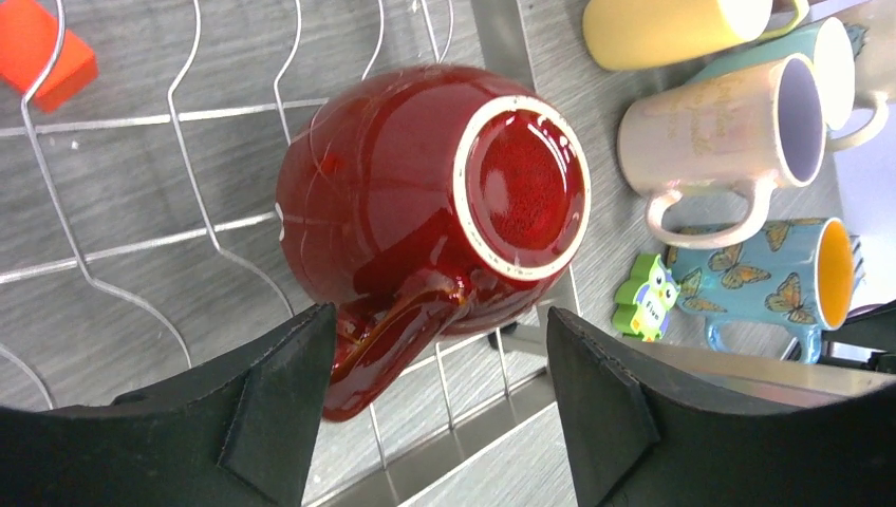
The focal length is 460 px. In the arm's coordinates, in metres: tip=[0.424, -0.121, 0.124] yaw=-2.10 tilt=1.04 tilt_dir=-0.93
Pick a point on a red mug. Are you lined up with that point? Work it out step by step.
Red mug: at (433, 185)
Spot straight below the gripper: (440, 311)
Offset right in the image ≈ -0.018 m
Offset up in the image ≈ 0.035 m
Image right, in the arm's axes = (cos(yaw), sin(yaw)) = (cos(-2.10), sin(-2.10)) = (-0.505, -0.863)
Image up, in the arm's axes = (-sin(yaw), cos(yaw)) = (0.863, -0.505)
Move = offset right * image right + offset up * image up = -0.018 * (-0.505, -0.863) + 0.035 * (0.863, -0.505) = (0.039, -0.002) m
Goal = tip + move = (0.424, -0.121) + (0.039, -0.002) = (0.463, -0.123) m
Distance to move = sqrt(0.039^2 + (-0.002)^2) = 0.039 m
Lined up (within 0.02 m)? 0.039 >= 0.02, so no
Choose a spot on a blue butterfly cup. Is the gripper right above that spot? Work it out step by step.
Blue butterfly cup: at (772, 280)
Spot straight below the gripper: (440, 311)
Offset right in the image ≈ 0.311 m
Offset up in the image ≈ 0.008 m
Image right, in the arm's axes = (cos(yaw), sin(yaw)) = (cos(-2.10), sin(-2.10)) = (-0.505, -0.863)
Image up, in the arm's axes = (-sin(yaw), cos(yaw)) = (0.863, -0.505)
Move = offset right * image right + offset up * image up = 0.311 * (-0.505, -0.863) + 0.008 * (0.863, -0.505) = (-0.150, -0.272) m
Goal = tip + move = (0.424, -0.121) + (-0.150, -0.272) = (0.274, -0.393) m
Distance to move = sqrt((-0.150)^2 + (-0.272)^2) = 0.311 m
Lined up (within 0.02 m)? 0.311 >= 0.02, so no
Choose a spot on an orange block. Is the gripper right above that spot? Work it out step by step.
Orange block: at (29, 25)
Spot straight below the gripper: (440, 311)
Offset right in the image ≈ -0.116 m
Offset up in the image ≈ 0.095 m
Image right, in the arm's axes = (cos(yaw), sin(yaw)) = (cos(-2.10), sin(-2.10)) = (-0.505, -0.863)
Image up, in the arm's axes = (-sin(yaw), cos(yaw)) = (0.863, -0.505)
Move = offset right * image right + offset up * image up = -0.116 * (-0.505, -0.863) + 0.095 * (0.863, -0.505) = (0.141, 0.052) m
Goal = tip + move = (0.424, -0.121) + (0.141, 0.052) = (0.565, -0.069) m
Distance to move = sqrt(0.141^2 + 0.052^2) = 0.150 m
Lined up (within 0.02 m)? 0.150 >= 0.02, so no
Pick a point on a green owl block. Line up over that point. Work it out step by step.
Green owl block: at (648, 290)
Spot straight below the gripper: (440, 311)
Offset right in the image ≈ 0.261 m
Offset up in the image ≈ 0.000 m
Image right, in the arm's axes = (cos(yaw), sin(yaw)) = (cos(-2.10), sin(-2.10)) = (-0.505, -0.863)
Image up, in the arm's axes = (-sin(yaw), cos(yaw)) = (0.863, -0.505)
Move = offset right * image right + offset up * image up = 0.261 * (-0.505, -0.863) + 0.000 * (0.863, -0.505) = (-0.132, -0.225) m
Goal = tip + move = (0.424, -0.121) + (-0.132, -0.225) = (0.292, -0.346) m
Distance to move = sqrt((-0.132)^2 + (-0.225)^2) = 0.261 m
Already lined up (within 0.02 m)? 0.261 >= 0.02, so no
